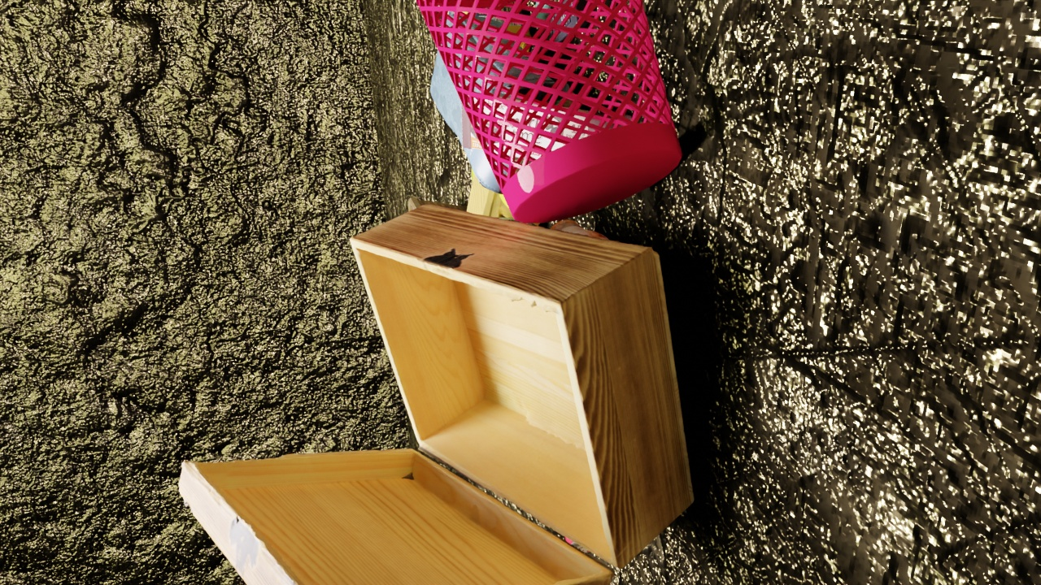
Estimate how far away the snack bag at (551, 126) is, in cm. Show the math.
Edge pixels: (447, 122), (632, 115)
True size ~ 16.0 cm
Size in the image = sqrt((632 - 447)**2 + (122 - 115)**2) = 185 px
Focal length ~ 750 px
Depth = focal length * true size / size in the image = 750 * 16.0 / 185 = 64.9 cm
